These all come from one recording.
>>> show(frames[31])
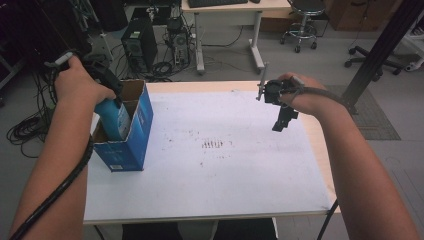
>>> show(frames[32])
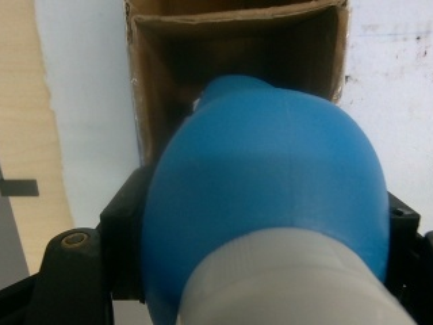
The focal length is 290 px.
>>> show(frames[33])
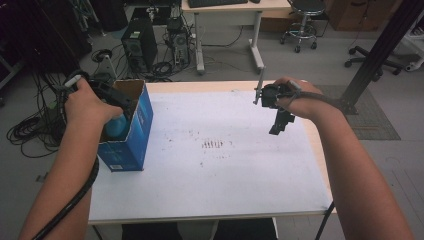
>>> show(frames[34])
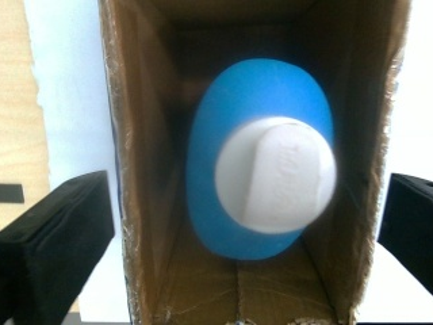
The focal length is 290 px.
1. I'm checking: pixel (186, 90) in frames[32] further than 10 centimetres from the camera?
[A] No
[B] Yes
B
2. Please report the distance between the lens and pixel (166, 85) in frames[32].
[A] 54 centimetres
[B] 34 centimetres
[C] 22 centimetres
C
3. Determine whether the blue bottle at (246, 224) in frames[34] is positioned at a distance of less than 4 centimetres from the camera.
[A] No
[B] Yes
A
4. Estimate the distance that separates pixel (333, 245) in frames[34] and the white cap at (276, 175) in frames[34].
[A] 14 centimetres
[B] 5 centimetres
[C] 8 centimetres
C
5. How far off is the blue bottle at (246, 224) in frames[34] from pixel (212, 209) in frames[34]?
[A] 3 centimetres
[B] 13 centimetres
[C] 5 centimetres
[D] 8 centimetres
A
